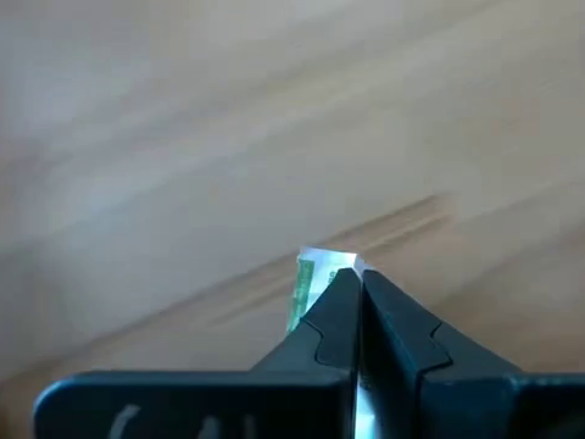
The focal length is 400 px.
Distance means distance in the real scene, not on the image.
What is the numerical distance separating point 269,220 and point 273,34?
0.063 m

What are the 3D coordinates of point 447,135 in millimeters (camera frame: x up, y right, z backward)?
(26, 48, -118)

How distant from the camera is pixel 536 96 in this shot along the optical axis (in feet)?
0.382

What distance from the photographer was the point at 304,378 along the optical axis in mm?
34

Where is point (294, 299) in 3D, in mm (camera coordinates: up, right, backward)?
(-23, 1, -115)

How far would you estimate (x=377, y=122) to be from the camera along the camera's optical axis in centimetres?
12.3

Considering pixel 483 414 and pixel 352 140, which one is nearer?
pixel 483 414

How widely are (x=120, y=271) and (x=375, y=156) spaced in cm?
8.6

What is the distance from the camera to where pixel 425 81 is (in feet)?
0.403

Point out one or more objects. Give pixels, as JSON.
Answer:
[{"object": "packet", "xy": [324, 259]}]

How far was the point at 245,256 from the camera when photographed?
121 millimetres

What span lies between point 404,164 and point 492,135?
0.095 feet

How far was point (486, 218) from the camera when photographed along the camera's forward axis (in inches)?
4.41

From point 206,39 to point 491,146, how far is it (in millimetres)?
100

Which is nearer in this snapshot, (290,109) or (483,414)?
(483,414)

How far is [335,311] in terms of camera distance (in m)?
0.078

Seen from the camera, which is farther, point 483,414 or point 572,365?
point 572,365

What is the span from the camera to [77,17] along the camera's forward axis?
14.6 cm
